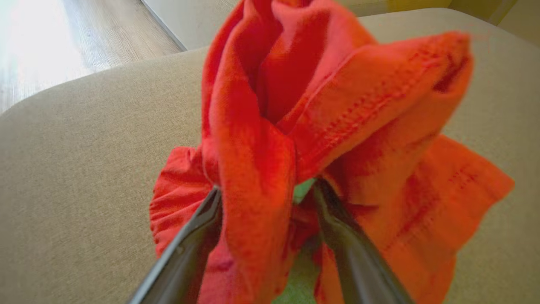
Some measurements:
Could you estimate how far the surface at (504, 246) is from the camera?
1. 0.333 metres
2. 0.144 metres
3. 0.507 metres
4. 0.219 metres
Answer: 2.
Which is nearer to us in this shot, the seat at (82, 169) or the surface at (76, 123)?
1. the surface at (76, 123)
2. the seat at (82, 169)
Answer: 2.
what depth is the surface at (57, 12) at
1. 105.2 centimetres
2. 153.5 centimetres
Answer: 1.
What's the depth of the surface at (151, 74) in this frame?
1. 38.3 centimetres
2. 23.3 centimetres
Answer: 2.
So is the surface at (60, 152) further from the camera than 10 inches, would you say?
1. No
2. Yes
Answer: 1.
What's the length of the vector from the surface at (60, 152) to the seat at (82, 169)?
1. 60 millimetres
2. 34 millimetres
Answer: 2.
